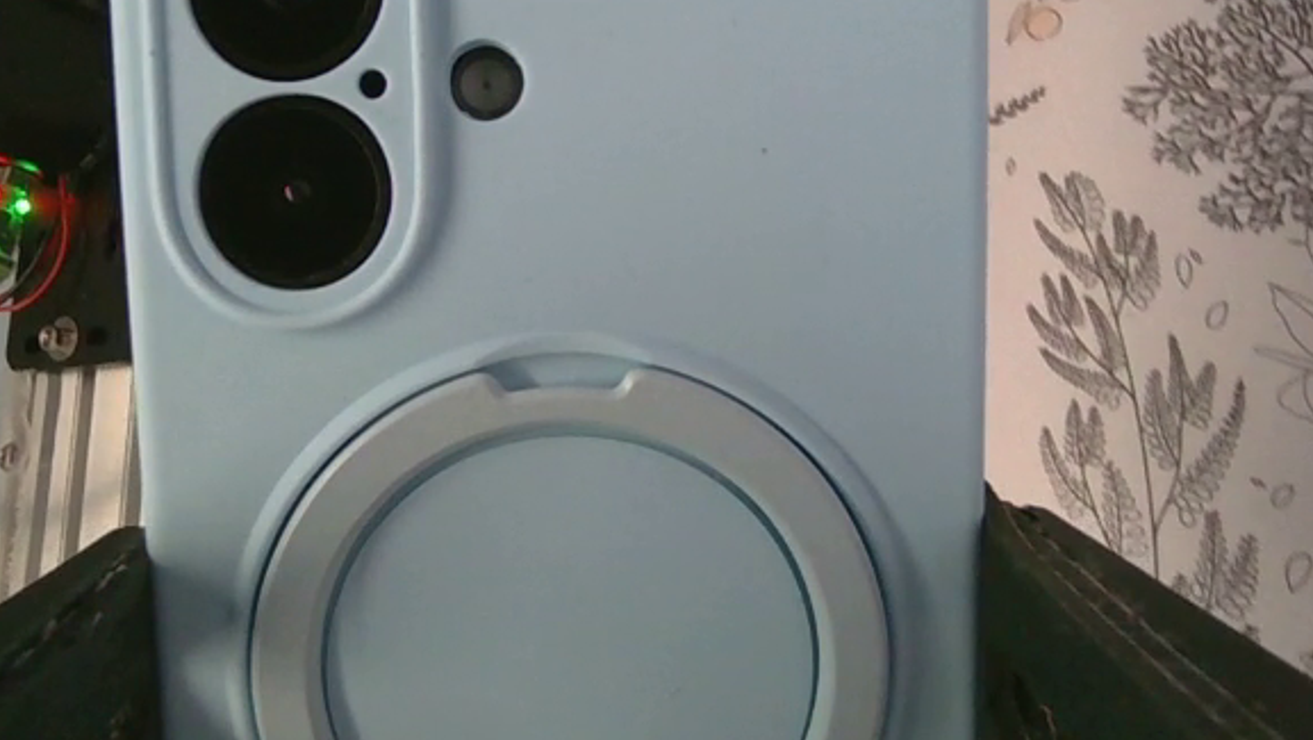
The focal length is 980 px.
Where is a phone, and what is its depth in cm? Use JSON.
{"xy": [549, 37], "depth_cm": 8.2}
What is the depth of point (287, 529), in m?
0.083
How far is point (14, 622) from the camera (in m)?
0.072
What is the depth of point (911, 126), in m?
0.082
